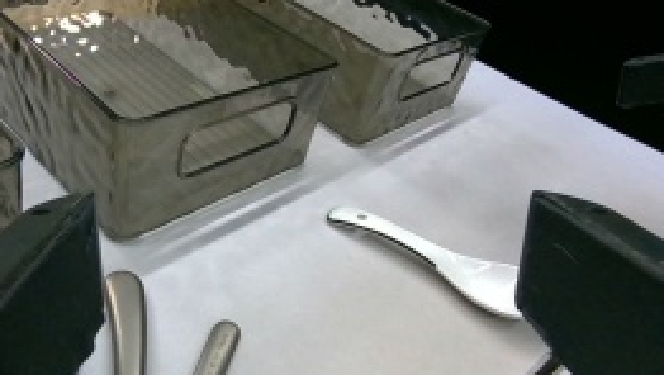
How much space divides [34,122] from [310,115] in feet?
0.526

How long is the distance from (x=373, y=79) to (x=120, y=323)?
234 millimetres

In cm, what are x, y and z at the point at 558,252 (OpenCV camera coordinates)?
(3.4, 1.0, 8.9)

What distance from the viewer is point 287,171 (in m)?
0.363

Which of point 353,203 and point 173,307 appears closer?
point 173,307

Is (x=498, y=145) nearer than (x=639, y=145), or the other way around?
(x=498, y=145)

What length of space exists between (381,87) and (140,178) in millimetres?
191

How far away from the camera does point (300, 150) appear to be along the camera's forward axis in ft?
1.181

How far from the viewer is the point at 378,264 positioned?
32.0 cm

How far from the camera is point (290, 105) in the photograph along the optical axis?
32.0 cm

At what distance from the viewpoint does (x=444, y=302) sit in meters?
0.311

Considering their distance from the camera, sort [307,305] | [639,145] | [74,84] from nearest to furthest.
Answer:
[74,84] → [307,305] → [639,145]

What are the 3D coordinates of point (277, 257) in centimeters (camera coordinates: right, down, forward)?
(-3.1, 3.8, 30.1)

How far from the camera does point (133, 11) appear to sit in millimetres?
452

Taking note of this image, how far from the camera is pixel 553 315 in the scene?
9.2cm

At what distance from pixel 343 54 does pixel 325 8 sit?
0.204 metres

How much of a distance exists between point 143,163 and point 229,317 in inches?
3.32

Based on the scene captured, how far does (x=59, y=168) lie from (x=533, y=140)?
0.390 meters

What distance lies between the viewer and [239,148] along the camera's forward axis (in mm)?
365

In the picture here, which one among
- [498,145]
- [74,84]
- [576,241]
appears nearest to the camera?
[576,241]

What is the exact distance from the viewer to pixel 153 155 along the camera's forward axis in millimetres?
254

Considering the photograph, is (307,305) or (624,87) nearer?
(307,305)

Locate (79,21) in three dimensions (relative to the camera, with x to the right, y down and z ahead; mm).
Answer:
(-216, -143, 448)
